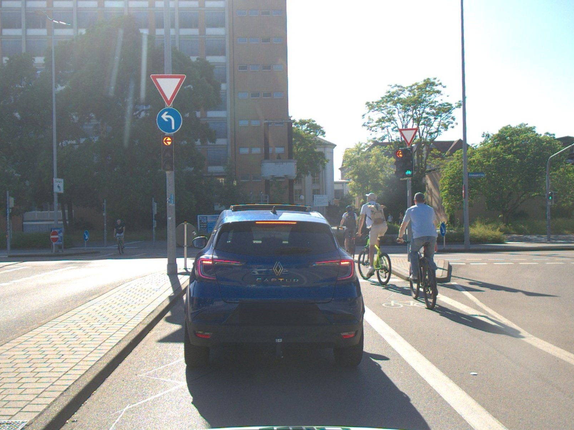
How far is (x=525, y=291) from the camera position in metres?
11.6

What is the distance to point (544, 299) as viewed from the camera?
10545 mm

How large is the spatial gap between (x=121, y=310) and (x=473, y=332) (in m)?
4.95

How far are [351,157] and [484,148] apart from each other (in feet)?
117

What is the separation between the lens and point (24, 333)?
731 cm

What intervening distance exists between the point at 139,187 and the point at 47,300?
40798 mm

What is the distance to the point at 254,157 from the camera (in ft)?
261

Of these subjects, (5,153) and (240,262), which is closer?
(240,262)

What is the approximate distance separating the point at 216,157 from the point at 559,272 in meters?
67.3

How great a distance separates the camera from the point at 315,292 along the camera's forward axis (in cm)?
535

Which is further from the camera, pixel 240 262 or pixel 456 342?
pixel 456 342

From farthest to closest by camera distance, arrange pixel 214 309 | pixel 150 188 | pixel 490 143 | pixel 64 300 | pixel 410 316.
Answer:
pixel 150 188 > pixel 490 143 > pixel 64 300 > pixel 410 316 > pixel 214 309

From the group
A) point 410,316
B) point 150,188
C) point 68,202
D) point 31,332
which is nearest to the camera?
point 31,332

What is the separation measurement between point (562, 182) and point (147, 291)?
38.6 metres

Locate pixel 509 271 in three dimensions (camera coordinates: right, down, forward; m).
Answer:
(5.81, 1.40, 15.26)

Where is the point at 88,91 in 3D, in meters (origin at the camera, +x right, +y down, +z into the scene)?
(-16.86, -9.99, 48.76)

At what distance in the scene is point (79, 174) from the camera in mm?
48038

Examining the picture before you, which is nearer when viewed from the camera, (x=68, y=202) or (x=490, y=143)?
(x=490, y=143)

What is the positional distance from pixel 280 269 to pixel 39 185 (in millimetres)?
50671

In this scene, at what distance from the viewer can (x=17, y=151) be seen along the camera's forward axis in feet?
161

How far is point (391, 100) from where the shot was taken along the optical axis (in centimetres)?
6929

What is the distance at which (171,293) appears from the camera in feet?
33.6

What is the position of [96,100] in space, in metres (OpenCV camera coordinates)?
(-16.18, -9.28, 48.75)
